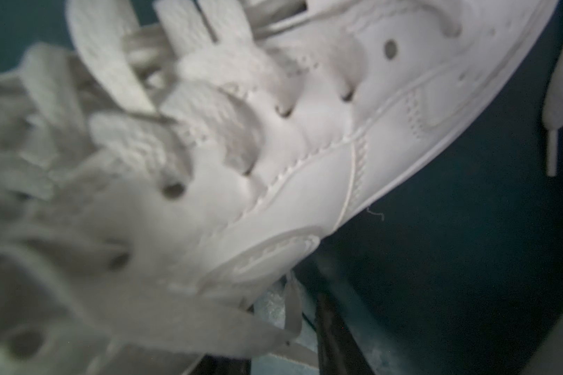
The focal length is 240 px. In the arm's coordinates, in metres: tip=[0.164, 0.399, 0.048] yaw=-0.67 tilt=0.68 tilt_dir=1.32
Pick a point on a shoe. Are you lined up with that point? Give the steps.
Shoe: at (391, 134)
Where the gripper would land if it went straight down: (308, 287)
Error right in the picture ≈ 0.037 m
Error up in the picture ≈ 0.057 m
Picture right, in the arm's axes = (cos(yaw), sin(yaw)) = (cos(-0.67), sin(-0.67)) = (0.784, -0.621)
Picture up, in the arm's axes = (-sin(yaw), cos(yaw)) = (0.621, 0.784)
Move = error right * picture right + error up * picture up = 0.037 * (0.784, -0.621) + 0.057 * (0.621, 0.784) = (0.064, 0.022) m
New position = tip + move = (0.164, 0.399) + (0.064, 0.022) = (0.228, 0.421) m
Distance to move = sqrt(0.064^2 + 0.022^2) = 0.068 m
Lined up (within 0.02 m)? 0.068 >= 0.02, so no
